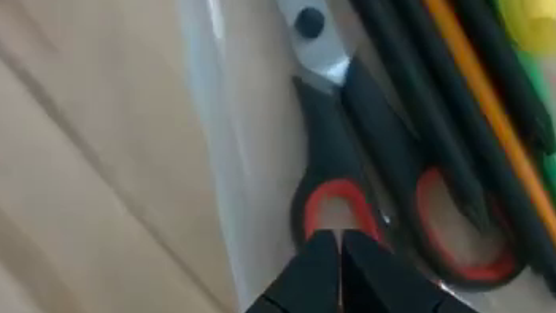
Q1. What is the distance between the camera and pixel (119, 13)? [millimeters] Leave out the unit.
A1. 183

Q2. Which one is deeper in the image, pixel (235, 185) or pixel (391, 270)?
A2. pixel (235, 185)

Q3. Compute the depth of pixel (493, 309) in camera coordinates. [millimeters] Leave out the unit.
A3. 172

